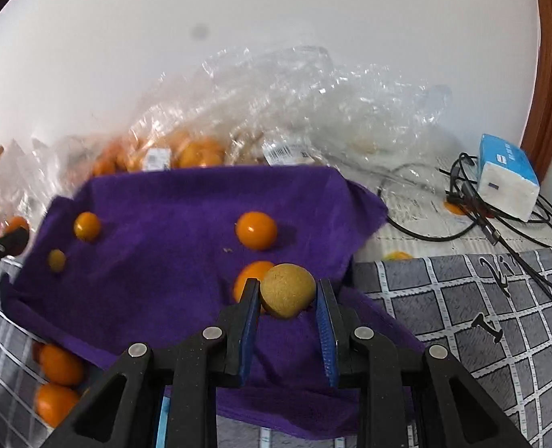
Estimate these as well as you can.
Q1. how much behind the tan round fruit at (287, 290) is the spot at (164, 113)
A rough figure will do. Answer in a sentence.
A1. I'd say 8 inches.

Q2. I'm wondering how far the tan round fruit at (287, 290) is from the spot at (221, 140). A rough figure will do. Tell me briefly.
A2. Approximately 10 inches.

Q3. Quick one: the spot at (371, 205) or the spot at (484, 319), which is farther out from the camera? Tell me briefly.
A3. Looks like the spot at (371, 205).

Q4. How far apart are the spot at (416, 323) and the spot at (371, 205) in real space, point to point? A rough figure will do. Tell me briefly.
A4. Best guess: 5 inches.

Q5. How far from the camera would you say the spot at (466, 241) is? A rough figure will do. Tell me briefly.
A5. Around 8 inches.

